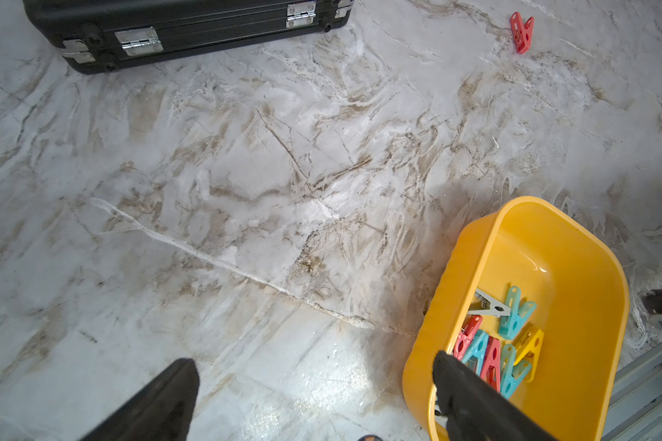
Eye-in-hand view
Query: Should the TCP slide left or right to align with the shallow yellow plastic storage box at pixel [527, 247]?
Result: Right, that's it.
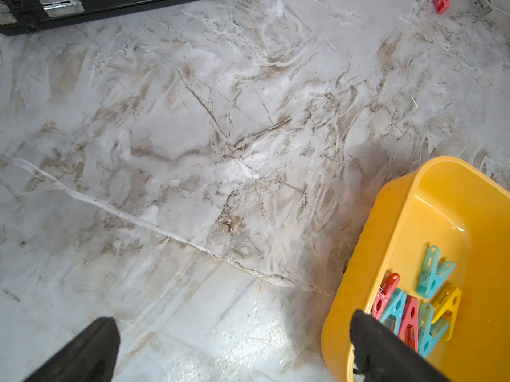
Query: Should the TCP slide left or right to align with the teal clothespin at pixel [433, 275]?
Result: Right, that's it.
